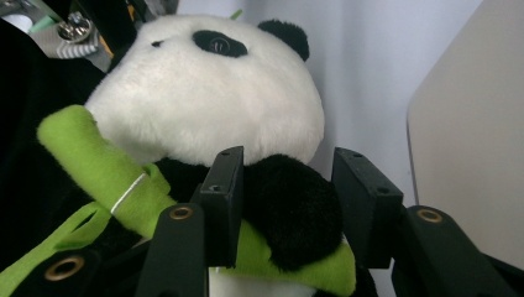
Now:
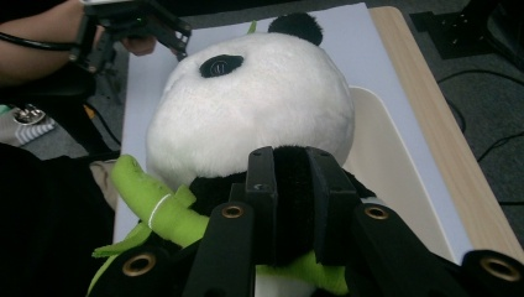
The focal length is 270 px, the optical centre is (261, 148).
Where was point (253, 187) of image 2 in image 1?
on the gripper
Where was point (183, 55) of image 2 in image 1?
out of view
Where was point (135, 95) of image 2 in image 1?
out of view
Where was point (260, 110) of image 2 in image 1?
moved
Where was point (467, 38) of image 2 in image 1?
out of view
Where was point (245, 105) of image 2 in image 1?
moved
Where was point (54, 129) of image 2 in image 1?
[97, 52]
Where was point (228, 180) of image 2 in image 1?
moved
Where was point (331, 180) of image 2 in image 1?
on the gripper
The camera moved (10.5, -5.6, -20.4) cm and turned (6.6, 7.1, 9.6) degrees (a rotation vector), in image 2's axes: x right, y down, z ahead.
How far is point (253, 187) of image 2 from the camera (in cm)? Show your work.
Match in image 1: it moves with the camera, so can't triangulate
Estimated depth ≈ 7.4 cm
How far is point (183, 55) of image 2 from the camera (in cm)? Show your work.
Match in image 1: out of view, so can't triangulate
Estimated depth ≈ 34.1 cm
